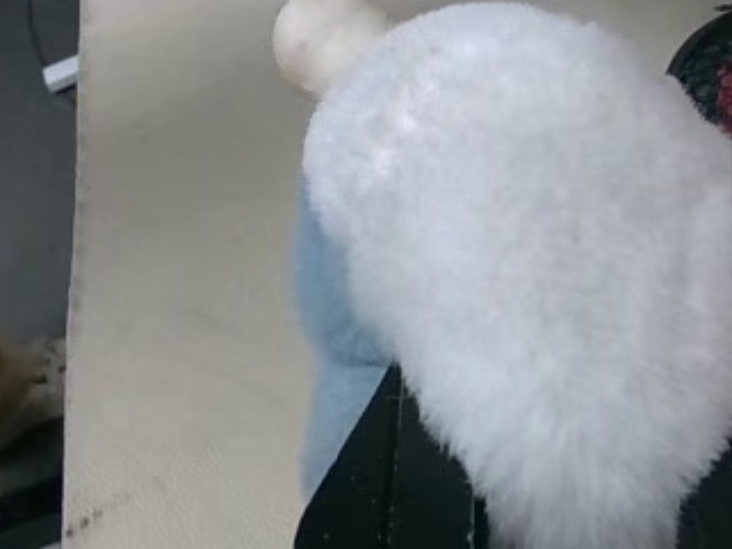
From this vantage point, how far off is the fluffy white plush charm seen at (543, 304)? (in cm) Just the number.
6.2
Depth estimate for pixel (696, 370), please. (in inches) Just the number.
2.4
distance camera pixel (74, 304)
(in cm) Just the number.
17.9
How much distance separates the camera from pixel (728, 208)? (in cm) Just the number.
6.4
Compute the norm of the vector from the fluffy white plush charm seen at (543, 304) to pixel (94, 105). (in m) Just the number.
0.184
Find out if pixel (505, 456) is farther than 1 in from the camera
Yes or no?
yes
